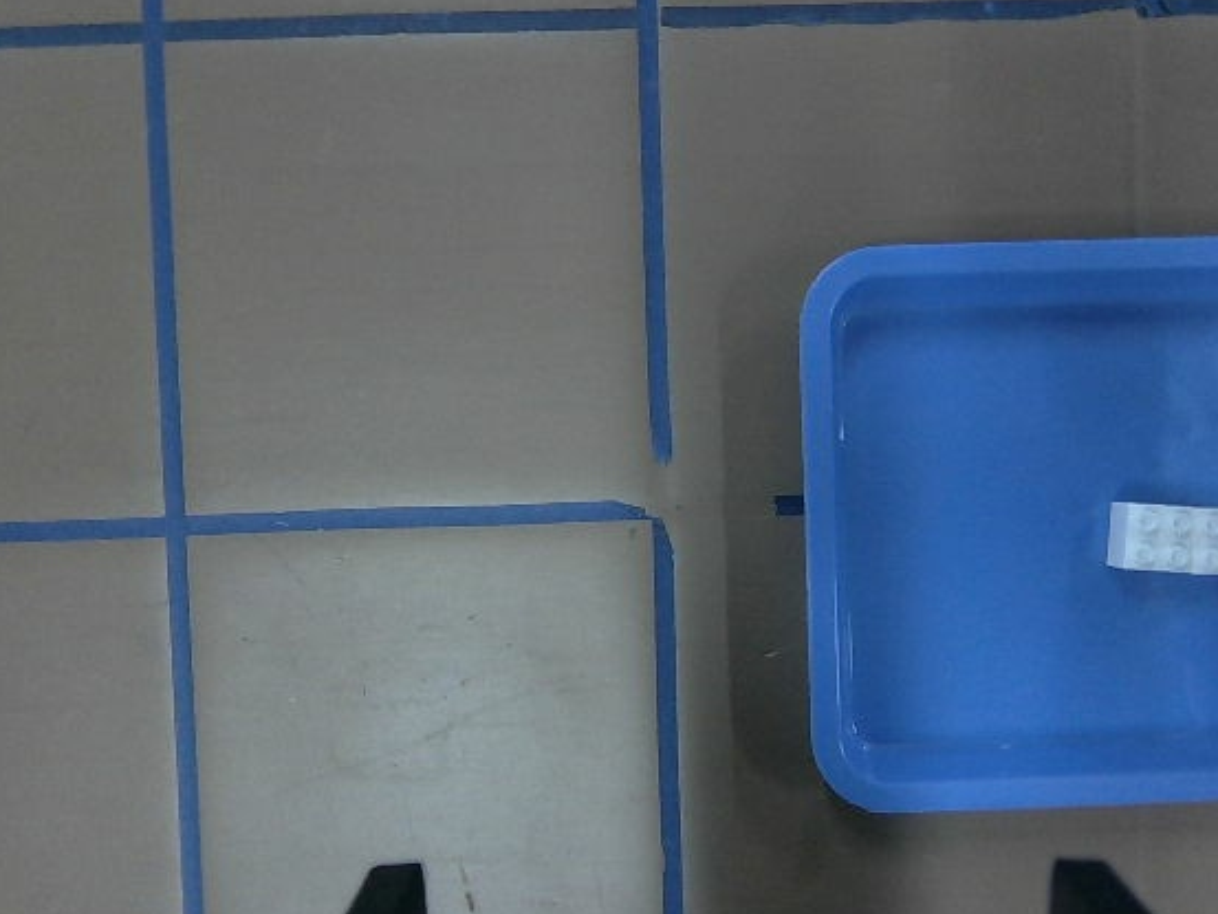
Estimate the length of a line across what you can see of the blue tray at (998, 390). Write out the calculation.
Real span ≈ 26.2 cm
Opposite edges: (1080, 243), (1096, 803)
Span in pixels = √((1096 - 1080)² + (803 - 243)²) = 560 px
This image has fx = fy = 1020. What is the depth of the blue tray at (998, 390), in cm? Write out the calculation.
Depth = focal length × real span / span in pixels = 1020 × 26.2 / 560 = 47.7 cm
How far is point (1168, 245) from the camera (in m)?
0.470
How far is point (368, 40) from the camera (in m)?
0.498
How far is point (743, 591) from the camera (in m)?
0.509
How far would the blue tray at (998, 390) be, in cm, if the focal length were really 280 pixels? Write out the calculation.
Depth = focal length × real span / span in pixels = 280 × 26.2 / 560 = 13.1 cm
